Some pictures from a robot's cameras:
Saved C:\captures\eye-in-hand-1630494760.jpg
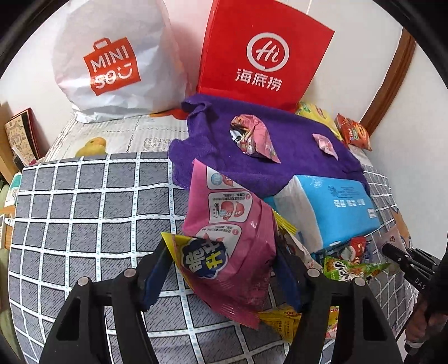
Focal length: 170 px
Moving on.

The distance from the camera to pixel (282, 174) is 9.9 inches.
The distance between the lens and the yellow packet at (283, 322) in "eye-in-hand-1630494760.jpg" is 4.4 inches.
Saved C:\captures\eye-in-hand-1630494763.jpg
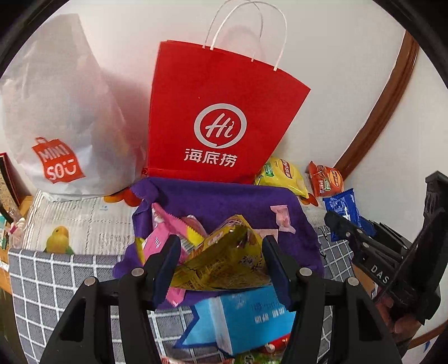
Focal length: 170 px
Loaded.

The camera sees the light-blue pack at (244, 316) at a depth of 7.0 inches.
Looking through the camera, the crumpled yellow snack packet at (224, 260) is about 3.9 inches away.
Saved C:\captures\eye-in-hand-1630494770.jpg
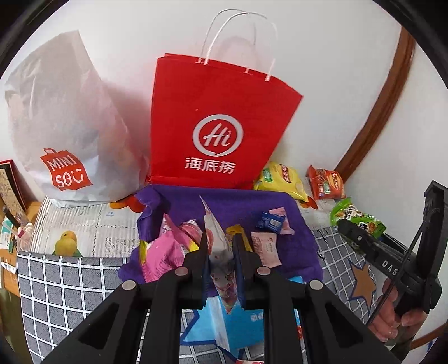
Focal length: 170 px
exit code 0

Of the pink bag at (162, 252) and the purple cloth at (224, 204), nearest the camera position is the pink bag.
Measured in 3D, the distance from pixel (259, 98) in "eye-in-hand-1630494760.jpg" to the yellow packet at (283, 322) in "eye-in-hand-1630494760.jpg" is 14.7 inches.
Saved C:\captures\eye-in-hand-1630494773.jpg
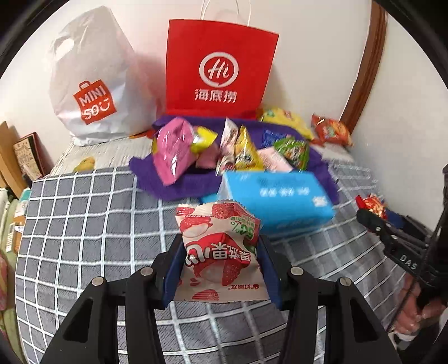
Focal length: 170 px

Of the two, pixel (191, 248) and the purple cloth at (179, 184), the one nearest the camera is pixel (191, 248).
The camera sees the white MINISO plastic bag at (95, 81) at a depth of 8.2 inches.
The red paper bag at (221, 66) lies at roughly 11.5 inches from the camera.
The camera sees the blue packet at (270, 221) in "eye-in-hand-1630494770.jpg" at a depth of 14.0 inches.
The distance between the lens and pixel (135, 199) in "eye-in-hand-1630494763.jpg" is 12.0 inches.
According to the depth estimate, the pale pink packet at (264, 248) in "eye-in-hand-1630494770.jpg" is 12.4 inches from the camera.
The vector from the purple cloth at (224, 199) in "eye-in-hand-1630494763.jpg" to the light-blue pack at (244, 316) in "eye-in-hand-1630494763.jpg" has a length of 9.3 inches.
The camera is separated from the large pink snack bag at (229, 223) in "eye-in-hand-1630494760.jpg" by 3.9 inches.
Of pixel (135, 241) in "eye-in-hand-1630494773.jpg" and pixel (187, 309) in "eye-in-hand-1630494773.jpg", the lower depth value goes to pixel (187, 309) in "eye-in-hand-1630494773.jpg".
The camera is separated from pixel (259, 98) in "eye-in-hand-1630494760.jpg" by 12.4 inches.
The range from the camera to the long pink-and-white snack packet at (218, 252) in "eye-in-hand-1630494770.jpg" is 3.8 inches.
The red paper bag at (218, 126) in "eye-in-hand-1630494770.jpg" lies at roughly 10.4 inches from the camera.
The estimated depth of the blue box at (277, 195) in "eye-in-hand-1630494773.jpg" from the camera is 8.2 inches.
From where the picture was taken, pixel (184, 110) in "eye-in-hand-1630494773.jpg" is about 14.4 inches away.
